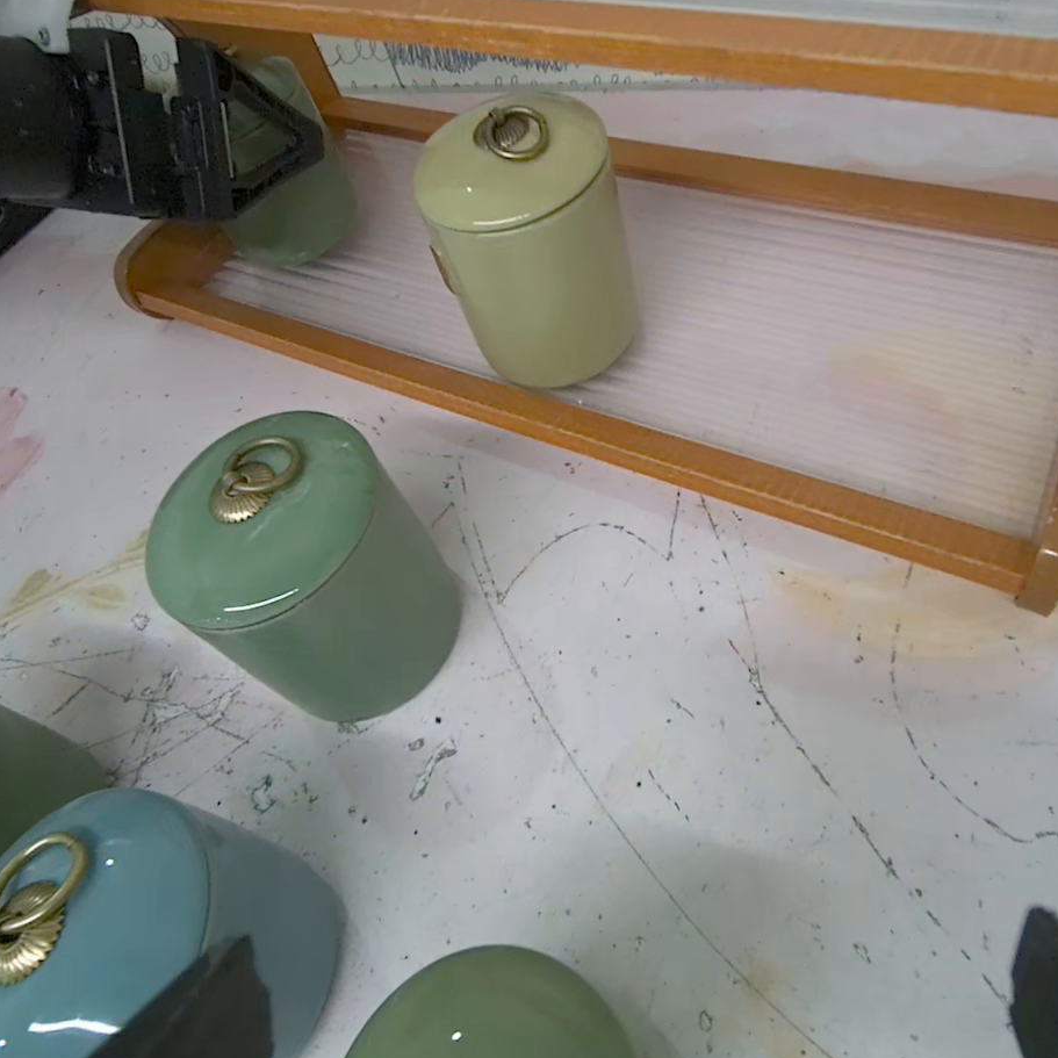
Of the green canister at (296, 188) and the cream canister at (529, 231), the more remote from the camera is the green canister.
